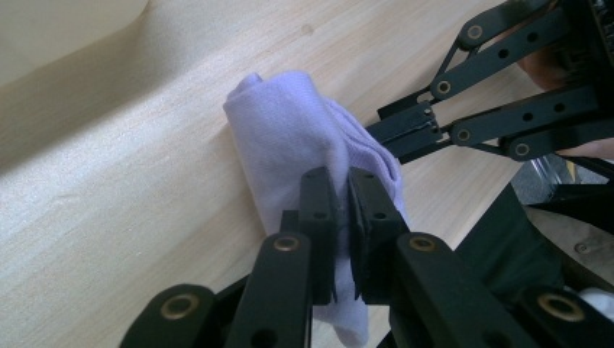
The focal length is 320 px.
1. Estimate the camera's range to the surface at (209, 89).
13.6 cm.
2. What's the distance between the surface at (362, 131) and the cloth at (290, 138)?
4.3 cm.
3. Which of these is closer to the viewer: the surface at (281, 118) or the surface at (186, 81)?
The surface at (281, 118).
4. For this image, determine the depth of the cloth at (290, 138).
9.2 cm.
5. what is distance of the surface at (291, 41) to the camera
15.2 cm.
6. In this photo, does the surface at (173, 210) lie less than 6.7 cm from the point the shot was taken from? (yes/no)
No.
